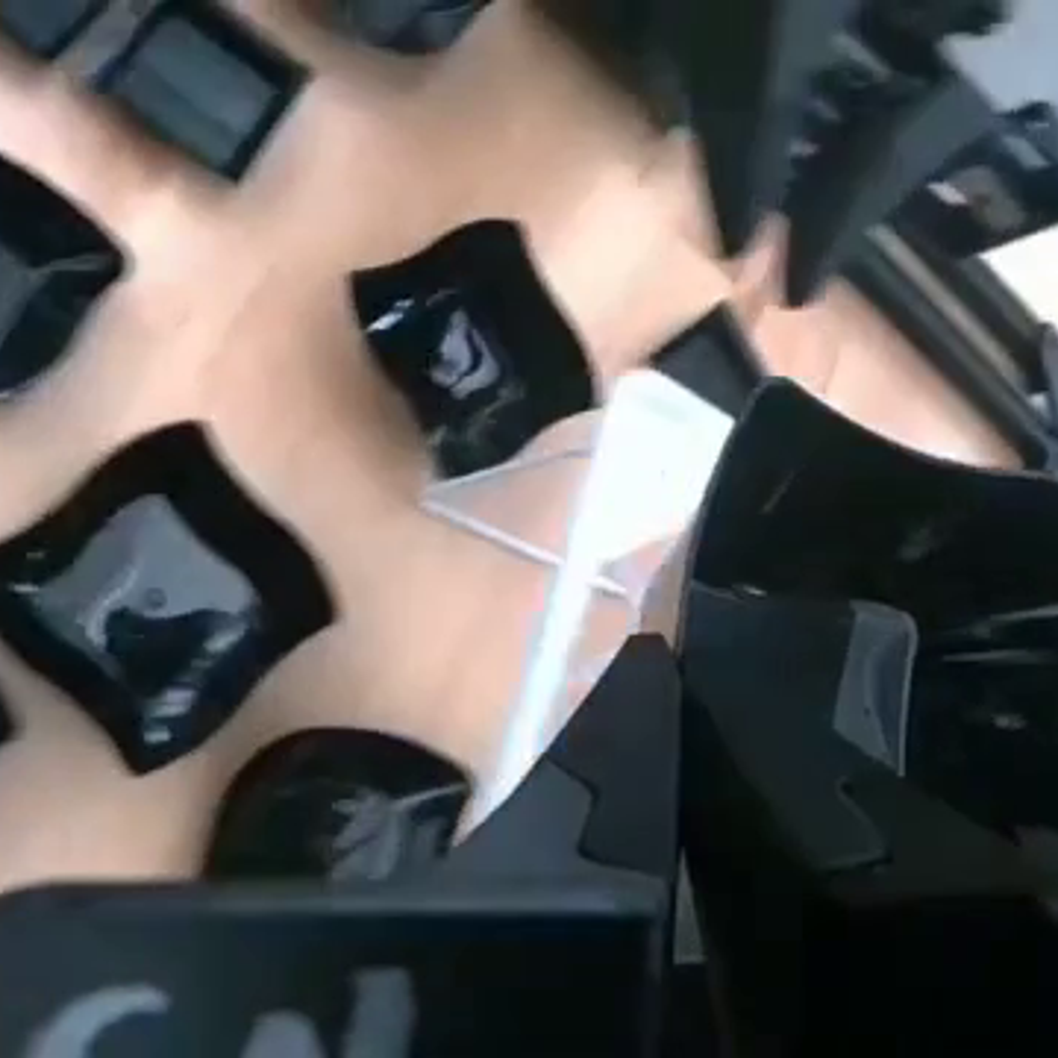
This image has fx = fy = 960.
* **the small glossy black square dish at pixel (151, 598) distance from lens:** 32.7 centimetres
* **the small glossy black square dish at pixel (151, 598) width across:** 8.4 centimetres
